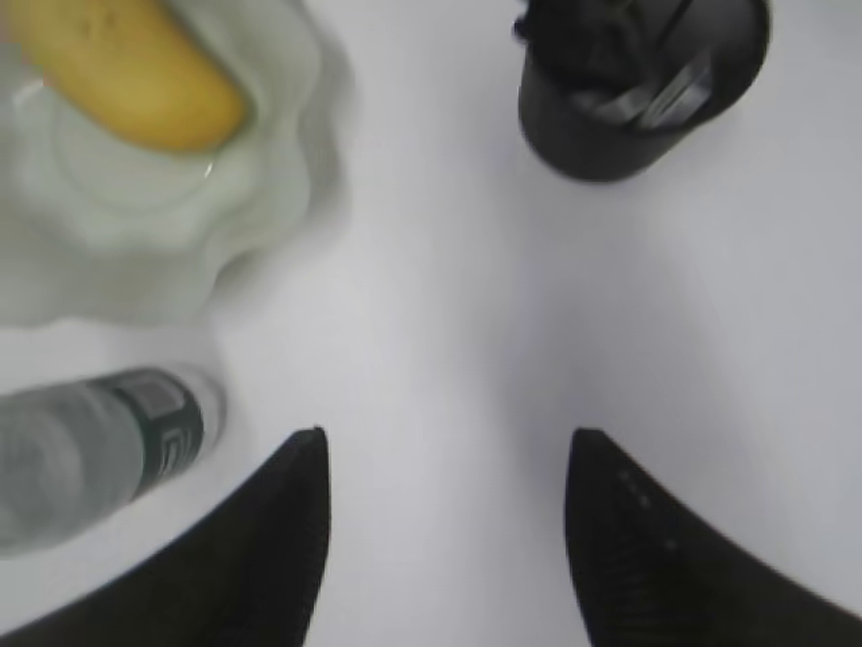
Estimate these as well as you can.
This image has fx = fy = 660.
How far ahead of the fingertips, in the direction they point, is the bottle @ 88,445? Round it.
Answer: around 10 centimetres
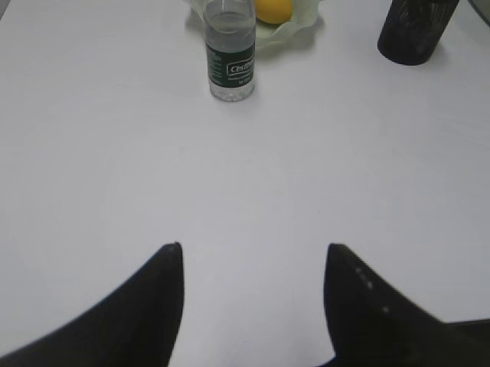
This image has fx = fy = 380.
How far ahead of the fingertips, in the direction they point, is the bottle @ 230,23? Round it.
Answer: around 33 centimetres
